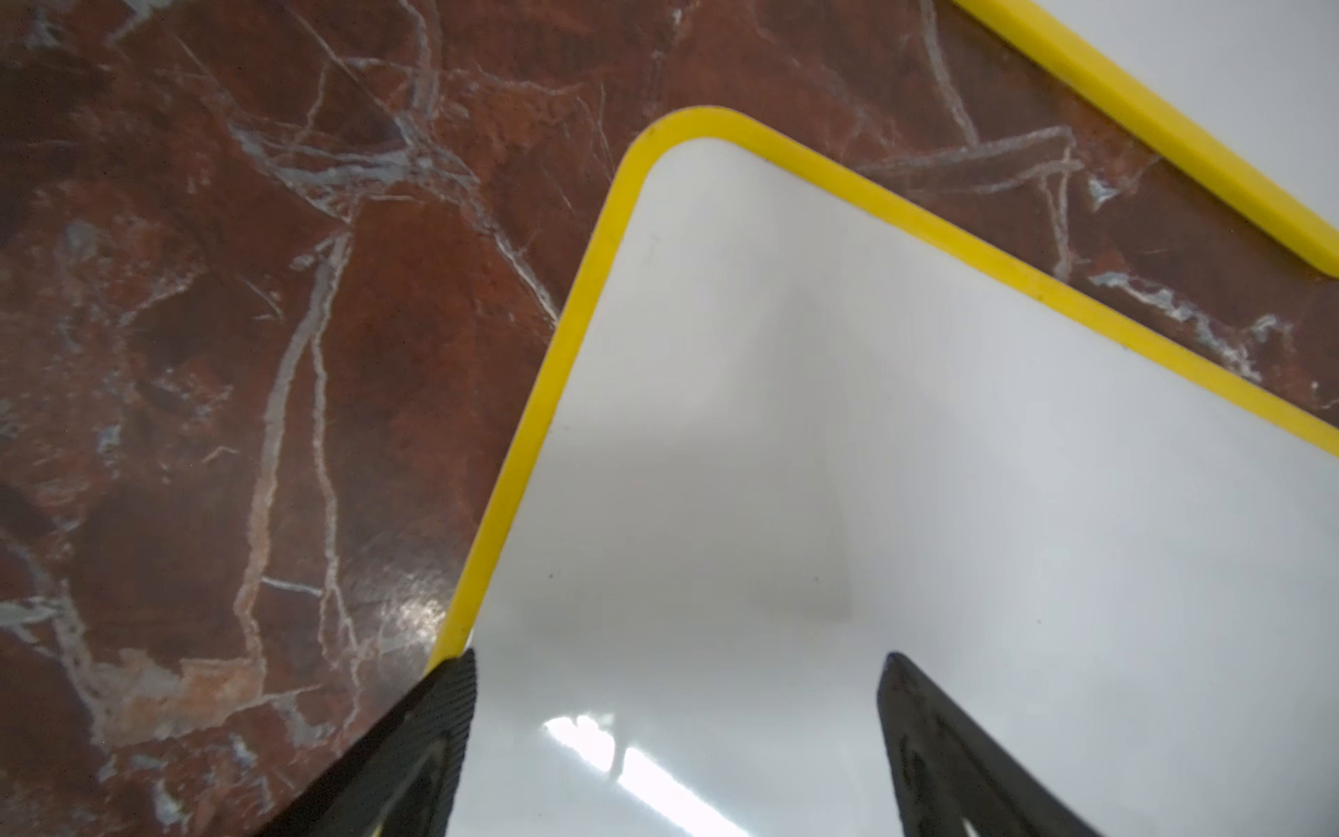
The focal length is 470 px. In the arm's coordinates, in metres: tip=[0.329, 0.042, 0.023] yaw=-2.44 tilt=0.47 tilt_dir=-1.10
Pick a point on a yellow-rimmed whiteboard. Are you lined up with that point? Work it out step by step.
Yellow-rimmed whiteboard: pixel (853, 446)
Where the gripper would land: (661, 652)
Offset right in the picture ~ 0.045 m
Offset up in the picture ~ 0.044 m
Picture right, in the arm's axes = (cos(yaw), sin(yaw)) = (cos(-2.44), sin(-2.44)) = (-0.764, -0.645)
Picture up, in the arm's axes = (-sin(yaw), cos(yaw)) = (0.645, -0.764)
Move = offset right * picture right + offset up * picture up = 0.045 * (-0.764, -0.645) + 0.044 * (0.645, -0.764) = (-0.006, -0.063) m
New position = tip + move = (0.329, 0.042) + (-0.006, -0.063) = (0.323, -0.021) m
Distance to move = sqrt((-0.006)**2 + (-0.063)**2) = 0.063 m
Lined up (within 0.02 m)? 0.063 >= 0.02, so no
